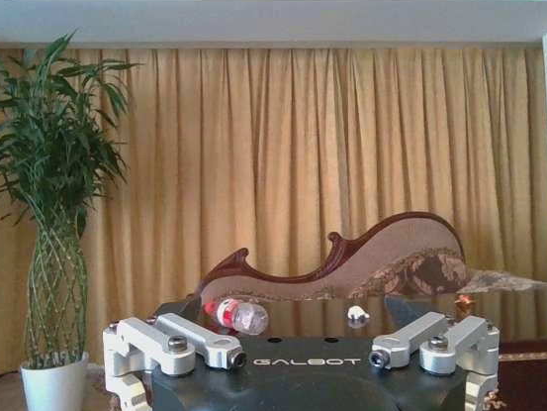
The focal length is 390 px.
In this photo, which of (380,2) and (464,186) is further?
(464,186)

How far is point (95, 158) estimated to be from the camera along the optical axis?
85.37 inches

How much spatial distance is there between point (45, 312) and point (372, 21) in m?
2.590

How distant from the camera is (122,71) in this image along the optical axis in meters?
2.847

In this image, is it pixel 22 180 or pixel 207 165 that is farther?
pixel 207 165

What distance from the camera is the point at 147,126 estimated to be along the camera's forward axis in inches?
112.79

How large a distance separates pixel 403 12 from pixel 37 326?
2746mm

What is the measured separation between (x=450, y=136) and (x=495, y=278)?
4.686 feet

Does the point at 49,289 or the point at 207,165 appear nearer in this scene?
the point at 49,289

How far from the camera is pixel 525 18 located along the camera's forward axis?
8.074 ft

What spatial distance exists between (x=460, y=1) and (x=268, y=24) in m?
1.125

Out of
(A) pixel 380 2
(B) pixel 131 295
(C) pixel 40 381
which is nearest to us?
(C) pixel 40 381

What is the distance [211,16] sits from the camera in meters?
2.329

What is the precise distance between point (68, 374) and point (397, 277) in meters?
1.836

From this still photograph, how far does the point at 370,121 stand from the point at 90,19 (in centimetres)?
199.8

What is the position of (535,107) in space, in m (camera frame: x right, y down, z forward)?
(2.084, -0.778, 3.082)

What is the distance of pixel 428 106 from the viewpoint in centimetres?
304.8

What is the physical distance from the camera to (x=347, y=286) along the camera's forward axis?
7.407 feet

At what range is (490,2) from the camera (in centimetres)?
225.2

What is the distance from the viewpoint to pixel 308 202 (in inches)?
114.46

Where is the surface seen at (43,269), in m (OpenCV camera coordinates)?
(-1.220, 0.341, 2.050)

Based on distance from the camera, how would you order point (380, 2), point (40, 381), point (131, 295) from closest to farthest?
point (40, 381)
point (380, 2)
point (131, 295)

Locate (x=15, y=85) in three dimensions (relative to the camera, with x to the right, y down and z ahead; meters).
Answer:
(-1.296, -0.601, 1.959)
